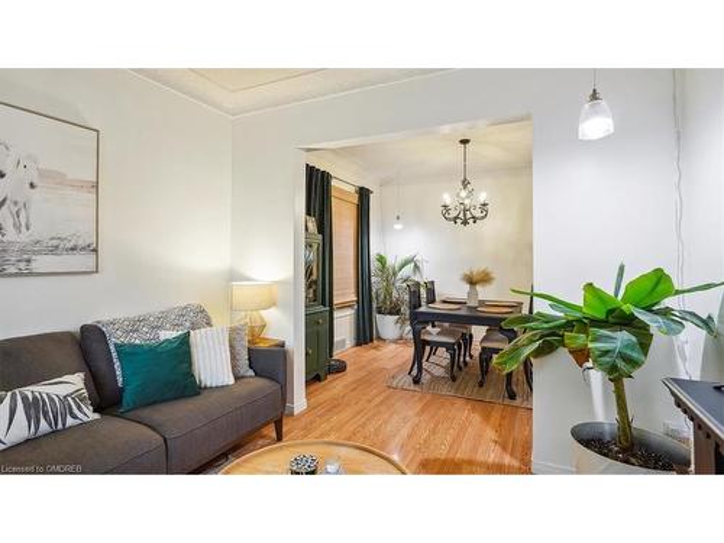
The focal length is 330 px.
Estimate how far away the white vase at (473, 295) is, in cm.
363.9
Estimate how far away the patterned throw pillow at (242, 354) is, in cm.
229.5
